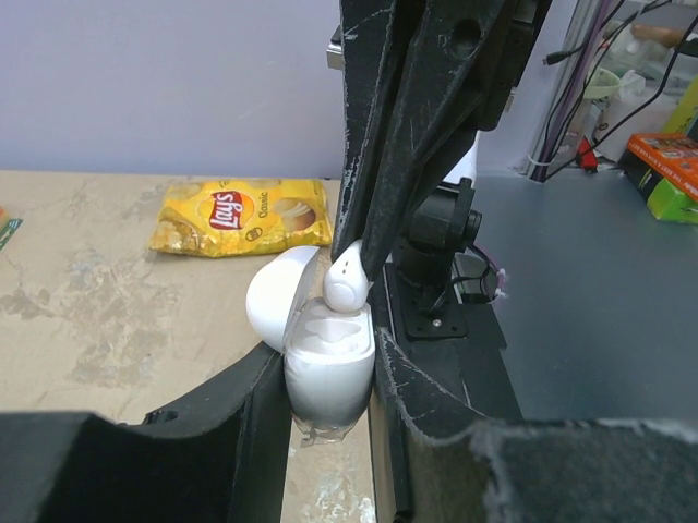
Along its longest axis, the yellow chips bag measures 22.4 centimetres.
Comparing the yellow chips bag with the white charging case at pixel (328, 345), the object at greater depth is the yellow chips bag.
